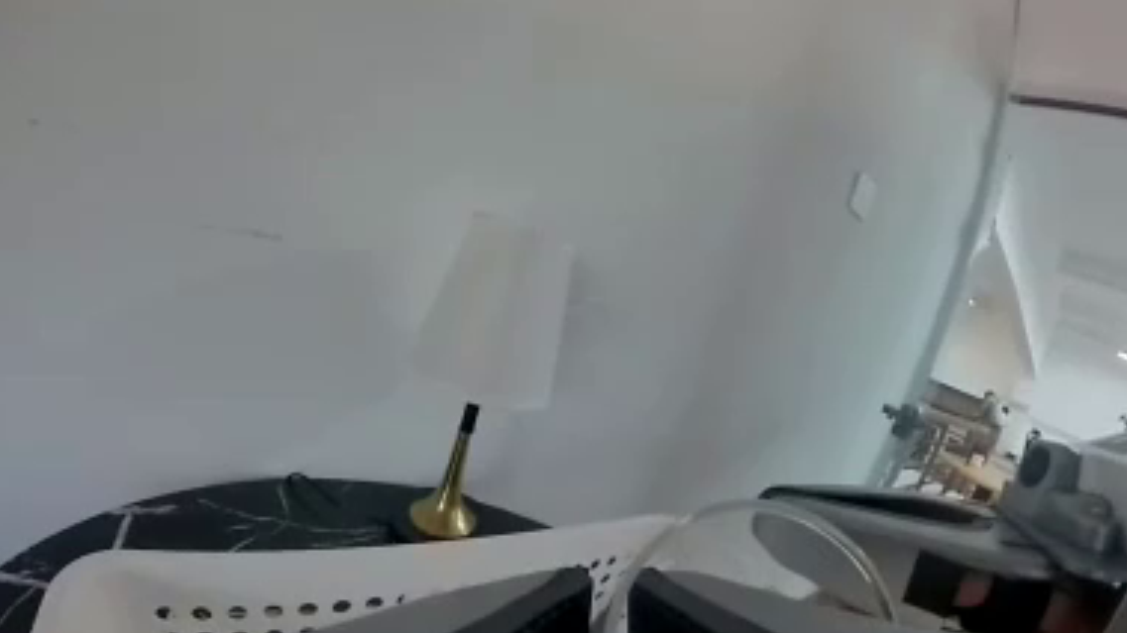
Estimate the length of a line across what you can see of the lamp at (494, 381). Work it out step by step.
Physical span ≈ 14.1 cm
Edge pixels: (418, 368), (549, 392)
Apparent span = √((549 − 418)² + (392 − 368)²) = 133 px
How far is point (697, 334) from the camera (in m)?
0.79
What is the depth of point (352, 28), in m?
0.38
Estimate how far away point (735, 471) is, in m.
1.01
